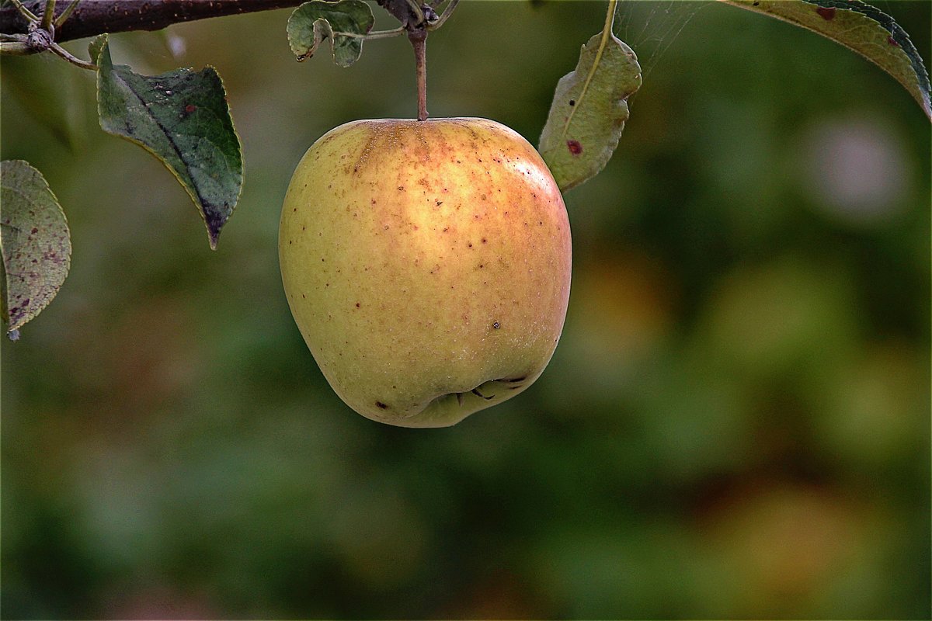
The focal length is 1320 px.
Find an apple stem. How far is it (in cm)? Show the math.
Location: (420, 68)
Edges: (418, 28), (423, 120)
Apparent span = sqrt((423 - 418)**2 + (120 - 28)**2) = 92 px
Actual span ~ 2.3 cm
Depth = focal length * actual span / apparent span = 1320 * 2.3 / 92 = 33.0 cm
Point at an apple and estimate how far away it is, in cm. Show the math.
Location: (424, 266)
Edges: (393, 121), (457, 420)
Apparent span = sqrt((457 - 393)**2 + (420 - 121)**2) = 306 px
Actual span ~ 7.4 cm
Depth = focal length * actual span / apparent span = 1320 * 7.4 / 306 = 31.9 cm
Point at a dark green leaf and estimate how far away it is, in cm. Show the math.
Location: (177, 129)
Edges: (95, 39), (238, 196)
Apparent span = sqrt((238 - 95)**2 + (196 - 39)**2) = 212 px
Actual span ~ 4.9 cm
Depth = focal length * actual span / apparent span = 1320 * 4.9 / 212 = 30.5 cm
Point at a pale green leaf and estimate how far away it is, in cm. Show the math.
Location: (590, 111)
Edges: (560, 187), (618, 40)
Apparent span = sqrt((618 - 560)**2 + (187 - 40)**2) = 158 px
Actual span ~ 4.2 cm
Depth = focal length * actual span / apparent span = 1320 * 4.2 / 158 = 35.1 cm
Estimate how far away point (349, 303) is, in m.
0.32
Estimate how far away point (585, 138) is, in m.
0.35
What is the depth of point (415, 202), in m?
0.31
